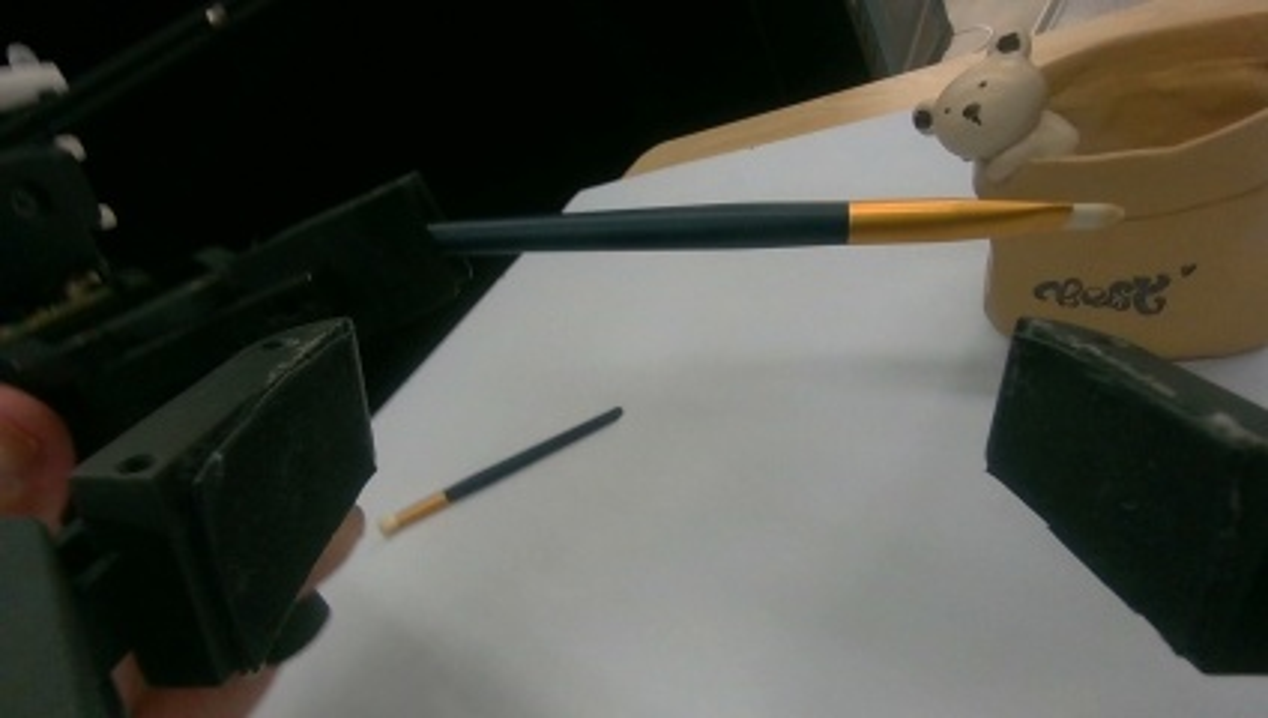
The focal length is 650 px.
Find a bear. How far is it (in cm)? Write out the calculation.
Pixel: (988, 118)
Opposite edges: (967, 69), (1017, 168)
Span in pixels = √((1017 - 967)² + (168 - 69)²) = 111 px
Physical span ≈ 3.0 cm
Distance = focal length × physical span / span in pixels = 650 × 3.0 / 111 = 17.6 cm
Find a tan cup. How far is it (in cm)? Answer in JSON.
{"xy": [1155, 279], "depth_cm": 17.7}
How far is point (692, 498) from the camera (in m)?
0.26
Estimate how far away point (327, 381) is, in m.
0.08
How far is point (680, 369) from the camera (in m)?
0.33
